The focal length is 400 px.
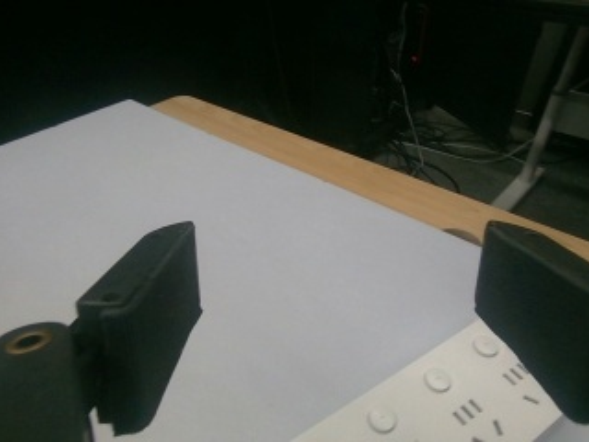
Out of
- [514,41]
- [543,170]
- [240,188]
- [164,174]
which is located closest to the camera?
[240,188]

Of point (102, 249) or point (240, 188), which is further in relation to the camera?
point (240, 188)

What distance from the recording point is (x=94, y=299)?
6.4 cm

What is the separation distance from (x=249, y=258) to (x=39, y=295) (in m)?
0.17

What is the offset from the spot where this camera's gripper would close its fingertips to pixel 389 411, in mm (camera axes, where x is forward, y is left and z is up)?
(101, -42, -94)

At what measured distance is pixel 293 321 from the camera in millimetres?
299

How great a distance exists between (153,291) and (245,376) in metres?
0.21

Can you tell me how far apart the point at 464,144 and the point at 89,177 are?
179.4 cm

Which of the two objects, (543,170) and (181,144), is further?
(543,170)

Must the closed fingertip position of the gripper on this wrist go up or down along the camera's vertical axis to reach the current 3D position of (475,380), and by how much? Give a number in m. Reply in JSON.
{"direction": "down", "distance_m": 0.082}

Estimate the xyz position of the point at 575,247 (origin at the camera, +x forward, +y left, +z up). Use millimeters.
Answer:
(375, -264, -25)

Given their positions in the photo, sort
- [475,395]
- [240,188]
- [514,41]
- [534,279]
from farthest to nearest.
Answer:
1. [514,41]
2. [240,188]
3. [475,395]
4. [534,279]

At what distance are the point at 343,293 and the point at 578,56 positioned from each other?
1.32 meters

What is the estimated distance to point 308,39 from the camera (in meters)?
1.42

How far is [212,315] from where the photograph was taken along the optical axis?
305 mm

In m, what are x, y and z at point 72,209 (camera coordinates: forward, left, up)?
(0.416, 0.233, 0.013)

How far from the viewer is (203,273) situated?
340mm

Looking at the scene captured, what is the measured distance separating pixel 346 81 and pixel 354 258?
1.30m

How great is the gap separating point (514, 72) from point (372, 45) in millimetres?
499

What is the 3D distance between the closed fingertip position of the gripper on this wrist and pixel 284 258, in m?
0.24

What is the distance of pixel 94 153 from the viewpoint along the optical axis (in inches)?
19.93

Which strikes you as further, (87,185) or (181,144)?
(181,144)

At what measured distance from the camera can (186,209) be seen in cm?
41.2

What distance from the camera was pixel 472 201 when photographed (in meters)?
0.44

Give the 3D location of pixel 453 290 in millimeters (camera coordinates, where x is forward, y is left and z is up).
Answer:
(318, -127, -55)

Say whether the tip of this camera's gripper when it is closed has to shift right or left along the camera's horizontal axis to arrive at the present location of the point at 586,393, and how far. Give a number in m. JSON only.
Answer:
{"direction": "right", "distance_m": 0.043}

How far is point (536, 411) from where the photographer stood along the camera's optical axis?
0.21m
